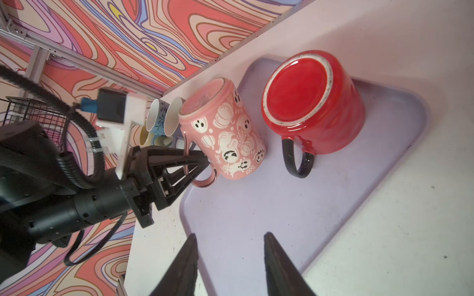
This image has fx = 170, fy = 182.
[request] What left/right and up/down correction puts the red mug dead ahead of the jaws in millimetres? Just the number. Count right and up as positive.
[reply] 79, 55
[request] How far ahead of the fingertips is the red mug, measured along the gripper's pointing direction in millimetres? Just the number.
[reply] 85
